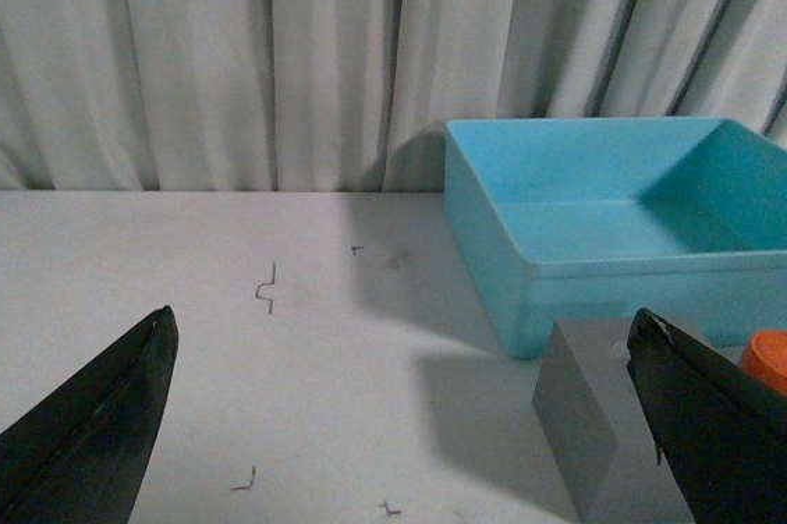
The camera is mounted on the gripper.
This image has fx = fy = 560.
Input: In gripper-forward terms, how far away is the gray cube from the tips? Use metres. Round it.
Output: 0.13 m
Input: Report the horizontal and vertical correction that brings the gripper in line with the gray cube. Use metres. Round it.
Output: 0.13 m right, 0.19 m down
